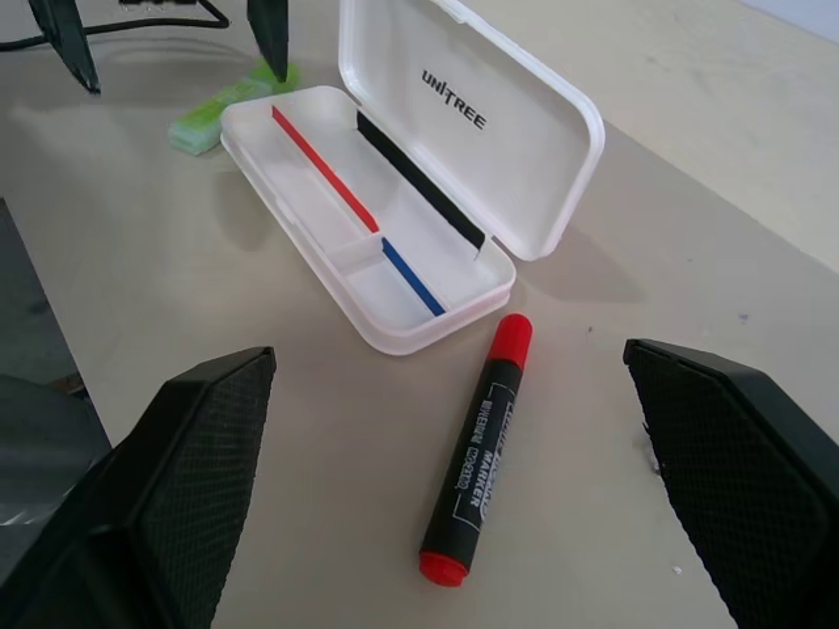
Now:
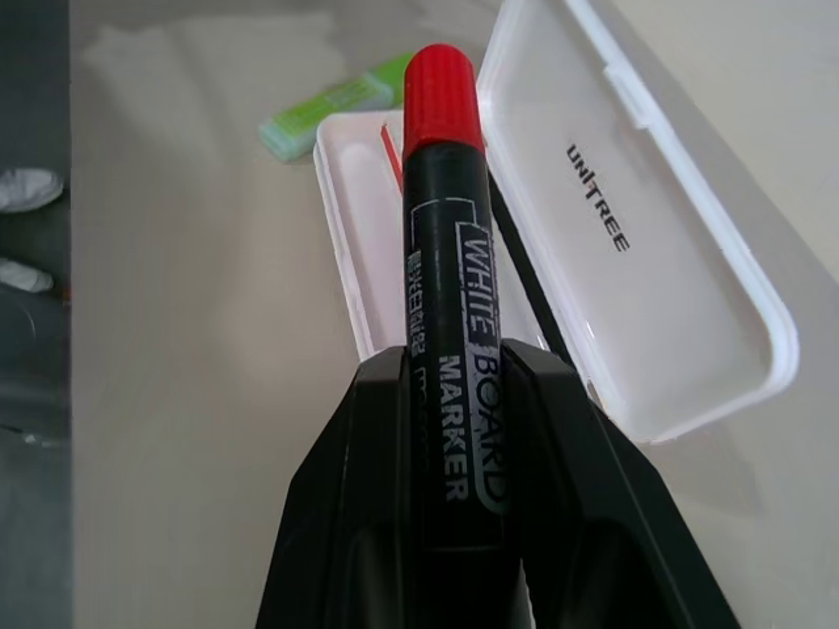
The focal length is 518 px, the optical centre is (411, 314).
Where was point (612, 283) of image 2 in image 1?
[482, 154]
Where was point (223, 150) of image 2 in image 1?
[141, 153]
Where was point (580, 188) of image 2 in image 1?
[439, 98]
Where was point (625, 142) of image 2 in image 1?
[457, 46]
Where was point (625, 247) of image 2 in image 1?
[484, 122]
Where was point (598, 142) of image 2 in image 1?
[441, 57]
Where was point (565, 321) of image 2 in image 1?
[459, 202]
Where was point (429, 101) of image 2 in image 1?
moved
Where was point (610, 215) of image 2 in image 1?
[466, 106]
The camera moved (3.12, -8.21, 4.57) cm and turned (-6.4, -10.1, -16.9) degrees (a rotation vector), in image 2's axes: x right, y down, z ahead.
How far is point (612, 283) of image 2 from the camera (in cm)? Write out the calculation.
Same point in image 1: (482, 154)
Lens distortion: small
With the camera's turn undone = (482, 154) rotated by (6.4, 10.1, 16.9) degrees = (640, 124)
Parallax in y = 124 - 283 = -159 px
Pixels from centre = 124 - 314 = -190 px
Depth = (focal length · move down - pixels from centre · move ahead) / parallax = (518 · (-8.21) - (-190) · 4.57) / (-159) = (-4252.78 - (-868.3)) / (-159) = -3384.48 / (-159) = 21.3 cm
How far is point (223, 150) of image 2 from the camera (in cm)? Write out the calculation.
Same point in image 1: (141, 153)
Lens distortion: small
With the camera's turn undone = (141, 153) rotated by (6.4, 10.1, 16.9) degrees = (301, 42)
Parallax in y = 42 - 150 = -108 px
Pixels from centre = 42 - 314 = -272 px
Depth = (focal length · move down - pixels from centre · move ahead) / parallax = (518 · (-8.21) - (-272) · 4.57) / (-108) = (-4252.78 - (-1243.04)) / (-108) = -3009.74 / (-108) = 27.9 cm
